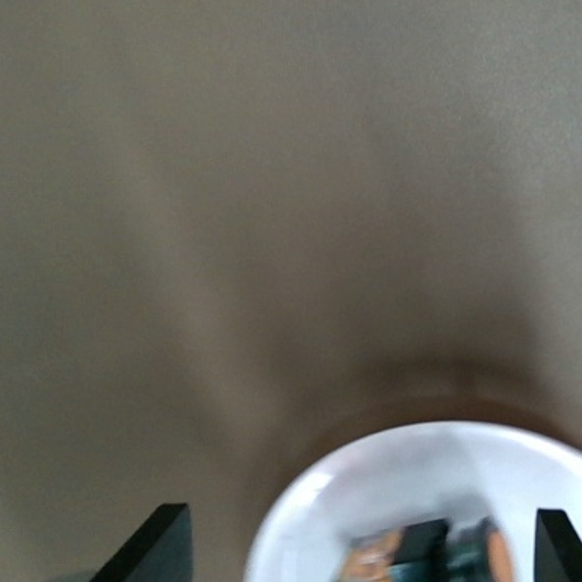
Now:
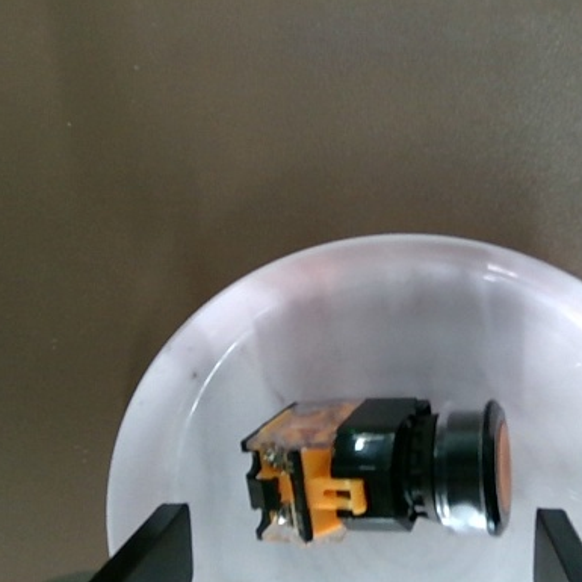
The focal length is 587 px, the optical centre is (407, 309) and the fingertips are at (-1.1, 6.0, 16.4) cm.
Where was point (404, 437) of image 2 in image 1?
[433, 556]
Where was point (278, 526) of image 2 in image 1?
out of view
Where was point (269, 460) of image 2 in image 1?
out of view
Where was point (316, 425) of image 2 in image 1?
[373, 559]
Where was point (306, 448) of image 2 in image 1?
out of view
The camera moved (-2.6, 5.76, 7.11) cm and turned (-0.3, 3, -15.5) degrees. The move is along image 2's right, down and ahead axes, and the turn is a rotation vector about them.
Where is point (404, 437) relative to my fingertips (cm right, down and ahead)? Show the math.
In image 1: (433, 556)
Lens distortion: small
With the camera's turn undone = (433, 556) rotated by (0.3, -3, 15.5) degrees = (336, 547)
Disparity in y = 547 - 437 = 110 px
Pixels from centre = 547 - 309 = 238 px
Depth = (focal length * move down - pixels from centre * move ahead) / disparity = (587 * 5.76 - 238 * 7.11) / 110 = (3381.12 - 1692.18) / 110 = 1688.94 / 110 = 15.4 cm
Right of the camera = (x - centre x) * depth / focal length = (404 - 407) * 15.4 / 587 = -0.1 cm
Down from the camera = (y - centre y) * depth / focal length = (437 - 309) * 15.4 / 587 = 3.4 cm
Offset = (right, down, depth) - fingertips = (-0.1, 3.4, 15.4) - (-1.1, 6.0, 16.4) = (1.0, -2.6, -1.0) cm
Between the fingers? no
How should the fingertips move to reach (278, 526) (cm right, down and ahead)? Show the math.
In image 1: out of view, so can't triangulate
Estimated depth ≈ 15.2 cm
Right of the camera = (x - centre x) * depth / focal length = (278 - 407) * 15.2 / 587 = -3.3 cm
Down from the camera = (y - centre y) * depth / focal length = (526 - 309) * 15.2 / 587 = 5.6 cm
Offset = (right, down, depth) - fingertips = (-3.3, 5.6, 15.2) - (-1.1, 6.0, 16.4) = (-2.2, -0.4, -1.2) cm
Between the fingers? maybe
